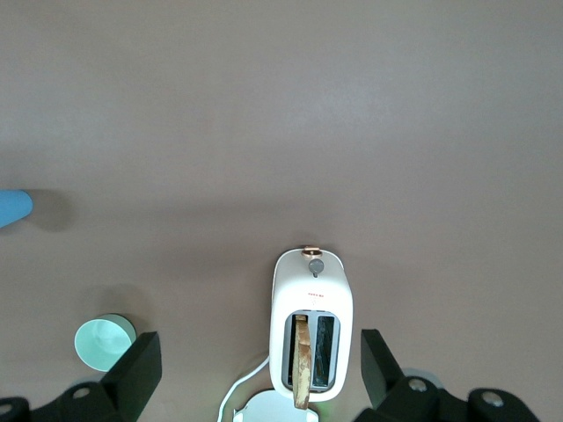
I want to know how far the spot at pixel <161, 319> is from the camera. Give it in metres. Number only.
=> 0.728
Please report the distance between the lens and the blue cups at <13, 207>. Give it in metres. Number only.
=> 0.631
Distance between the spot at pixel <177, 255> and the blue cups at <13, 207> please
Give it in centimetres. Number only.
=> 31.1
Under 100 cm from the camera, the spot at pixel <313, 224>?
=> yes
